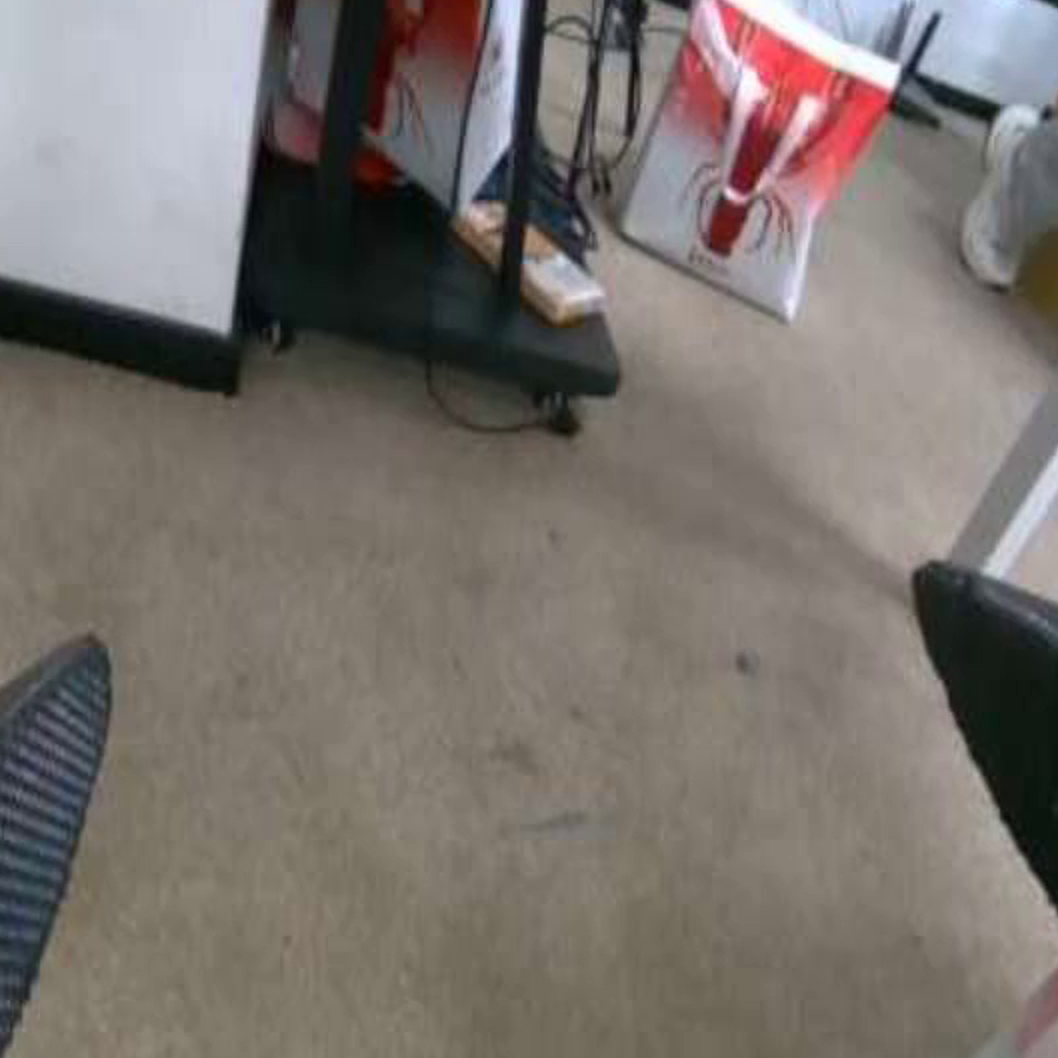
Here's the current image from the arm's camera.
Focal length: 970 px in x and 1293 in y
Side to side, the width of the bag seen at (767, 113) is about 0.26 metres.
